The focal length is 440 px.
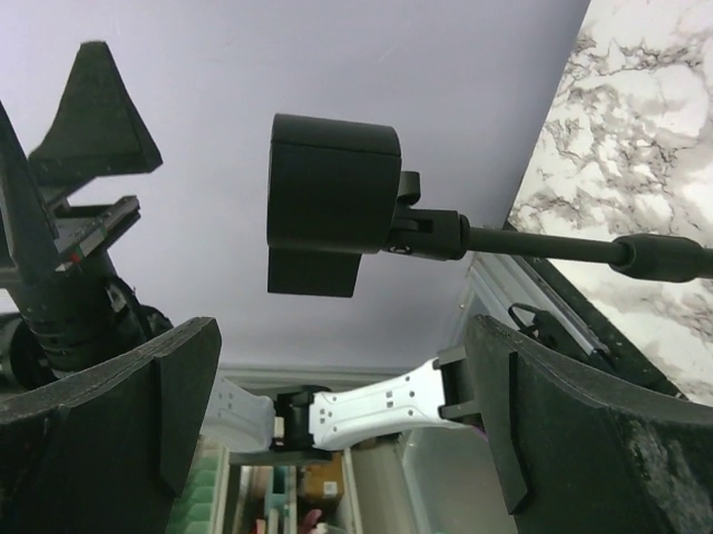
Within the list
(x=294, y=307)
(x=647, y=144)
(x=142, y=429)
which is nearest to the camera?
(x=142, y=429)

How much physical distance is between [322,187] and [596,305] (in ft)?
1.29

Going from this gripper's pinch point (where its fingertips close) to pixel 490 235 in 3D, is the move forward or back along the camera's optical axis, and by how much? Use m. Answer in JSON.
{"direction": "forward", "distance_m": 0.057}

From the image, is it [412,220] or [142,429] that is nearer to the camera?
[142,429]

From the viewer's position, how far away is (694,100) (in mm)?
350

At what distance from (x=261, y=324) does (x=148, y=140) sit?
1.542 ft

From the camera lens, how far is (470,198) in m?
0.64

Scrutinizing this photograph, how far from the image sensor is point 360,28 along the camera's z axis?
20.01 inches

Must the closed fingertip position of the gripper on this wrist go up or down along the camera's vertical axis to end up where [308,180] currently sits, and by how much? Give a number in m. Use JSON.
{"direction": "up", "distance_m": 0.047}

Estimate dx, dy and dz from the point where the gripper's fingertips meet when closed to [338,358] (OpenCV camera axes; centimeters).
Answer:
(-3.2, 14.0, 63.1)

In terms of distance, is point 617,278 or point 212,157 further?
point 212,157

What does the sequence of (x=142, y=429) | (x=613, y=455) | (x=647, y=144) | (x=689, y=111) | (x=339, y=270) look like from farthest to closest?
(x=647, y=144) > (x=689, y=111) > (x=339, y=270) > (x=142, y=429) > (x=613, y=455)

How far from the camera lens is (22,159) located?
182mm

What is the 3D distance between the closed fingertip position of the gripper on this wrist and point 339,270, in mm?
47

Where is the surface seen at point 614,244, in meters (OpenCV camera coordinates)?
(0.125, -0.012, 0.212)

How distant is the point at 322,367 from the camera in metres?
0.79

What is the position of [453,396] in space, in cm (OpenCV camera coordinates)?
(8.7, 11.7, 40.2)

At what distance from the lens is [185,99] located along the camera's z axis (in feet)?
1.72

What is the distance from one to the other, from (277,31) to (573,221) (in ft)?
1.30

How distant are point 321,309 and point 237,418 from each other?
28.4 centimetres

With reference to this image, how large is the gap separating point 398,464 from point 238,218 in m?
0.62

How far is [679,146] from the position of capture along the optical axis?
1.182ft

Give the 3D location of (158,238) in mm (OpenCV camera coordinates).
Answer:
(-284, -44, 615)

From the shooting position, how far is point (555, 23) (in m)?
0.53

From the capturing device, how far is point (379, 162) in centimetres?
14.0

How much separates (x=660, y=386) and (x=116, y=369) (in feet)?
1.35

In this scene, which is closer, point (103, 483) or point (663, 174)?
point (103, 483)
